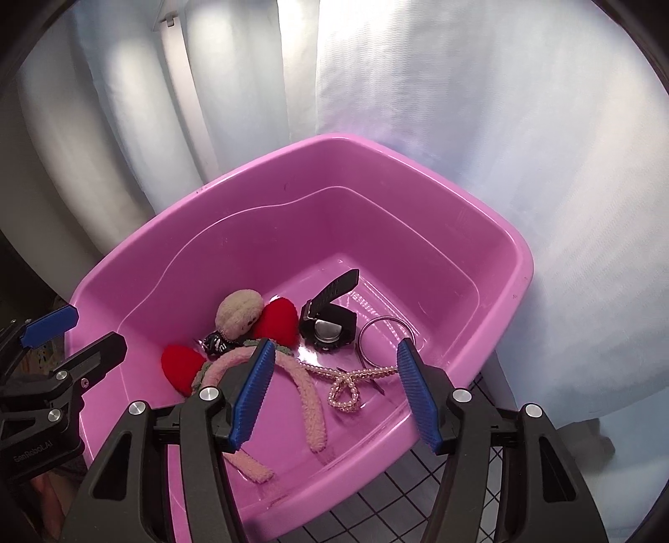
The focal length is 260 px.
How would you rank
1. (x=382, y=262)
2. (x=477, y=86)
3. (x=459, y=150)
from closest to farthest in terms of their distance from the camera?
1. (x=477, y=86)
2. (x=459, y=150)
3. (x=382, y=262)

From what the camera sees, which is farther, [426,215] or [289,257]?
[289,257]

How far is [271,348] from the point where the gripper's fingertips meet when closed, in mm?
36

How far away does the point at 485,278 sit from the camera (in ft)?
0.642

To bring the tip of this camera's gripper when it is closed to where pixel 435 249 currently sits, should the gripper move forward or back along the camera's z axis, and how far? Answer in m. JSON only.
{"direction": "forward", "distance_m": 0.108}

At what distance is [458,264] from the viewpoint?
0.730ft

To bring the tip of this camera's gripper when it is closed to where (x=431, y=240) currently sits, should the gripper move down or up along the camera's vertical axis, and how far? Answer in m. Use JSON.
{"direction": "up", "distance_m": 0.079}

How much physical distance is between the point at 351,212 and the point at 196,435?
292mm

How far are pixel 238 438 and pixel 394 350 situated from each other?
0.875 ft

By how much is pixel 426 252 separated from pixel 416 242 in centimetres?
1.5

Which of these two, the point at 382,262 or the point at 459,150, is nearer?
the point at 459,150

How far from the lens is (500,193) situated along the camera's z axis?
0.191m

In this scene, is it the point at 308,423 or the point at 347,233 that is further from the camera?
the point at 347,233

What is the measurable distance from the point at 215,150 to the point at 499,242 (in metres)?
0.403

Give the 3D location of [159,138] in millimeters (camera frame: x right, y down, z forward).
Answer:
(-253, -209, 258)

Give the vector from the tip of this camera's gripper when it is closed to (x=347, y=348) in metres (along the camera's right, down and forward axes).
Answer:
(0.013, 0.043, 0.182)

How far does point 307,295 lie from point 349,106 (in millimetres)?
246

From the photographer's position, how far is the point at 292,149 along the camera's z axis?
0.776 feet

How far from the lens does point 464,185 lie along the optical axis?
0.218 m

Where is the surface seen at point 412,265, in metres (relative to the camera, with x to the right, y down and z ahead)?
(0.085, -0.021, 0.279)

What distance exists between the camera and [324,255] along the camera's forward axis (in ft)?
1.224

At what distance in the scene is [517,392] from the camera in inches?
7.70

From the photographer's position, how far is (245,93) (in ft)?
0.932

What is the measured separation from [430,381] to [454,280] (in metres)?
0.174

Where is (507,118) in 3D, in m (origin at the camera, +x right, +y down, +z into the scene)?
(0.139, -0.135, 0.141)

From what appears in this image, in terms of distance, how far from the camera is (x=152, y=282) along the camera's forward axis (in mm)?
217

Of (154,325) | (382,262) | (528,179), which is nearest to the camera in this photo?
(528,179)
